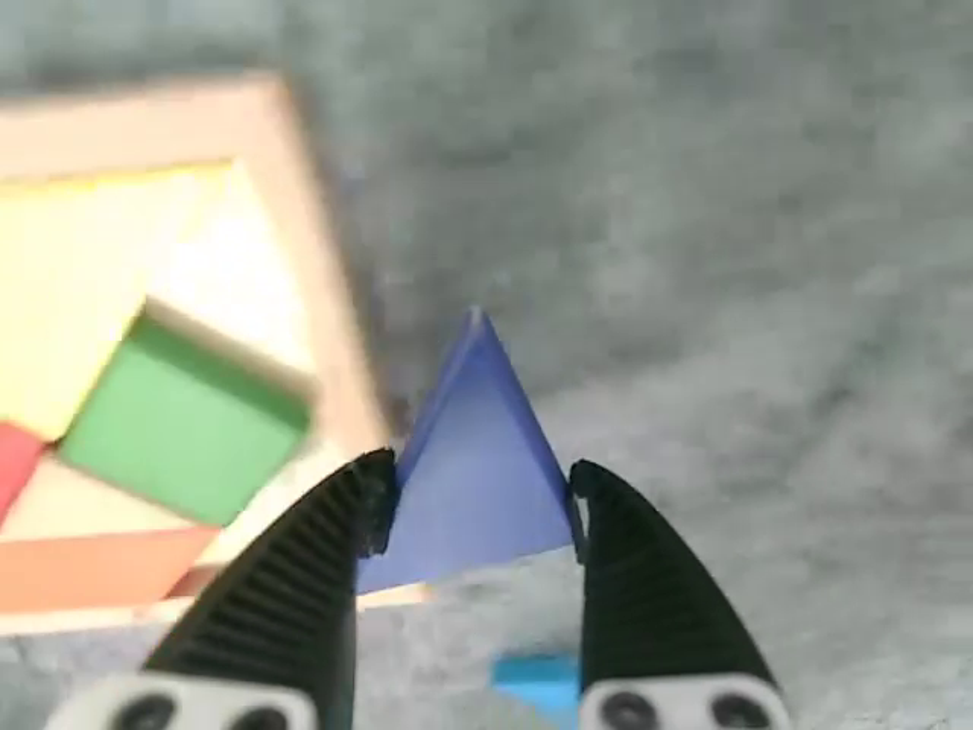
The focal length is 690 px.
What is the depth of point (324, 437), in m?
0.145
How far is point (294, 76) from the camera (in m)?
0.103
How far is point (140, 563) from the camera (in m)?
0.157
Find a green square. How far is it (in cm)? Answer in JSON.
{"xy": [177, 426], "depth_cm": 13.0}
